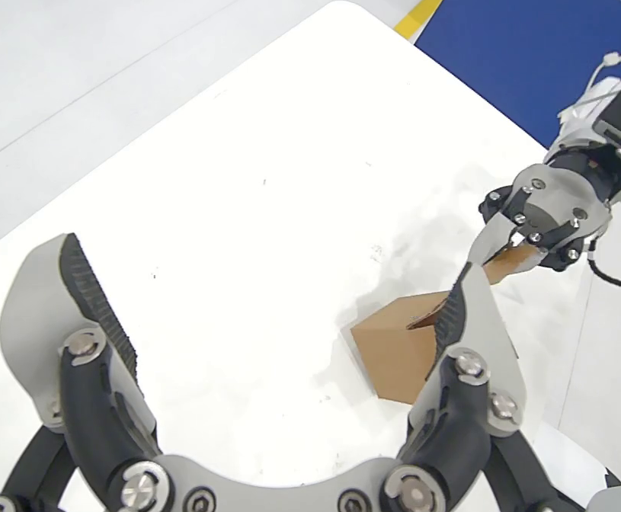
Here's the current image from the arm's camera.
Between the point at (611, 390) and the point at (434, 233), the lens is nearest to the point at (434, 233).
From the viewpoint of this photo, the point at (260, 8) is 1.62 m away.
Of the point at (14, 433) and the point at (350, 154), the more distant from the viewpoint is the point at (350, 154).
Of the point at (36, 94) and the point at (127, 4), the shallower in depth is the point at (36, 94).
